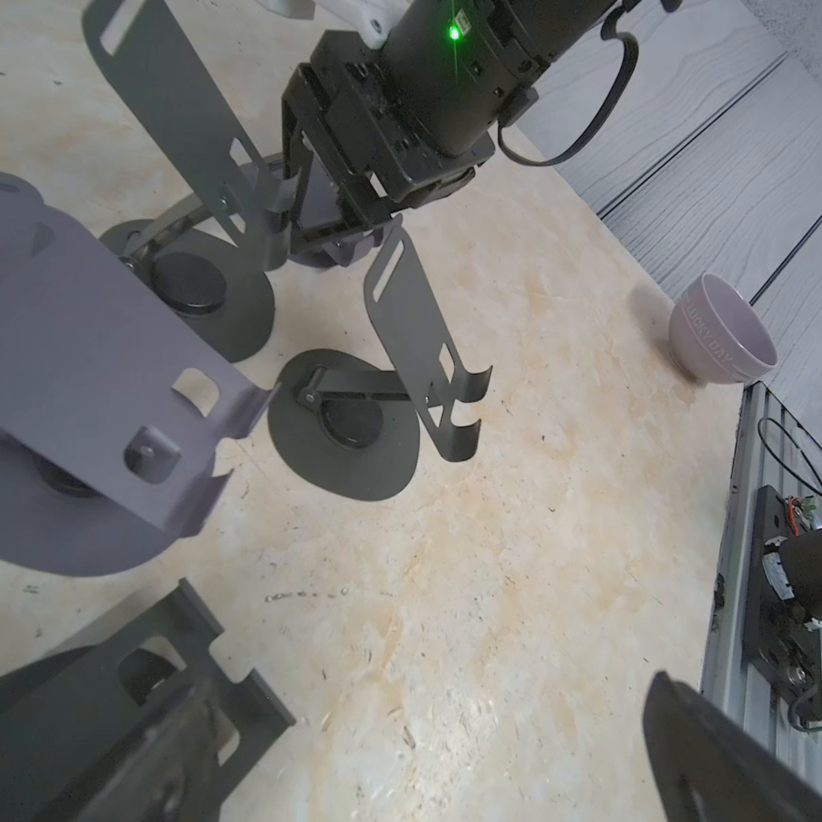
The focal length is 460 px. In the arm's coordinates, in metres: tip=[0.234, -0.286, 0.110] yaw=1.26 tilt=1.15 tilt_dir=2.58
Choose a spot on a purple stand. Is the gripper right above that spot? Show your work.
Purple stand: at (31, 340)
Going straight down, the gripper lands at: (286, 733)
Offset right in the picture ≈ -0.098 m
Offset up in the picture ≈ 0.072 m
Picture right, in the arm's axes = (cos(yaw), sin(yaw)) = (cos(1.26), sin(1.26)) = (0.306, 0.952)
Picture up, in the arm's axes = (-sin(yaw), cos(yaw)) = (-0.952, 0.306)
Move = offset right × picture right + offset up × picture up = -0.098 × (0.306, 0.952) + 0.072 × (-0.952, 0.306) = (-0.099, -0.071) m
Target = tip + move = (0.234, -0.286) + (-0.099, -0.071) = (0.135, -0.357) m
Length of the move = √((-0.099)² + (-0.071)²) = 0.122 m
Lined up (within 0.02 m)? 0.122 ≥ 0.02, so no
